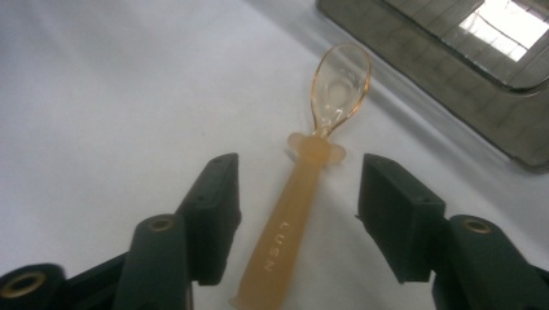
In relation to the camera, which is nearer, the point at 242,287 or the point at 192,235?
the point at 192,235

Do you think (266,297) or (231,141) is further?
(231,141)

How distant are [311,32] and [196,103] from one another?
3.11 inches

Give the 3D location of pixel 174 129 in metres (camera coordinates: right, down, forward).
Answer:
(-0.053, -0.013, 0.149)

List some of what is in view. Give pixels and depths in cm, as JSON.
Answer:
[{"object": "translucent amber plastic spoon", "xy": [304, 187], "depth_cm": 12.5}]

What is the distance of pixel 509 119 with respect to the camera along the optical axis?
0.117 m

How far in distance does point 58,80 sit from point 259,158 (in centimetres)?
13.1

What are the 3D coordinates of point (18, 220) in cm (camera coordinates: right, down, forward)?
(-12.5, 3.2, 13.7)

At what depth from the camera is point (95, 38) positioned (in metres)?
0.175

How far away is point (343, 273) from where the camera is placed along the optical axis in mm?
121

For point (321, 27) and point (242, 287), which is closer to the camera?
point (242, 287)

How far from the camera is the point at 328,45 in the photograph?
0.161 metres

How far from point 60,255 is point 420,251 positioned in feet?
0.496

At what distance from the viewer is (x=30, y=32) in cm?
17.9

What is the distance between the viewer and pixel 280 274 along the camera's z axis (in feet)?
0.365

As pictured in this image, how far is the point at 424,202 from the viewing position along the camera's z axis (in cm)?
6.9

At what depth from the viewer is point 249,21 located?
6.75 inches

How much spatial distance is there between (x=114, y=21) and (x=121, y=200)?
11.9 cm
